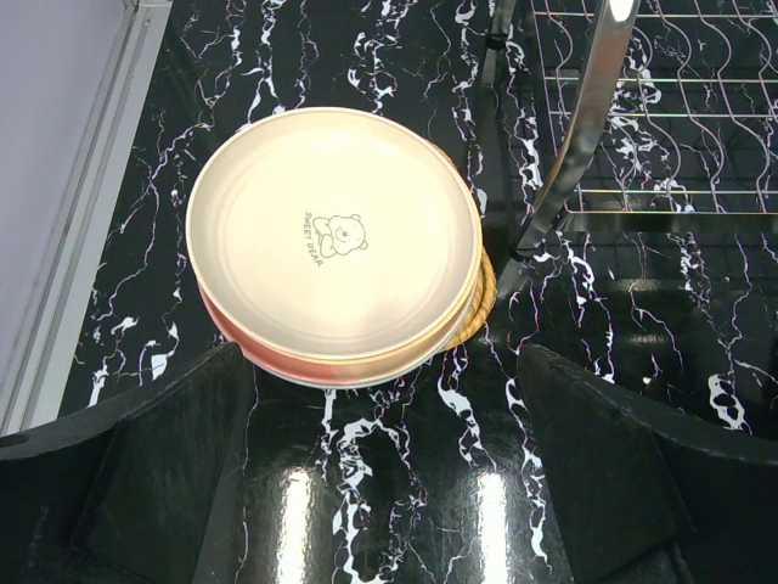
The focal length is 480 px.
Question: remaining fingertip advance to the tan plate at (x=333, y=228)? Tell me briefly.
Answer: Around 7.0 in to go.

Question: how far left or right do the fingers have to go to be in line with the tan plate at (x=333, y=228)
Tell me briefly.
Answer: It comes to 1.6 in left.

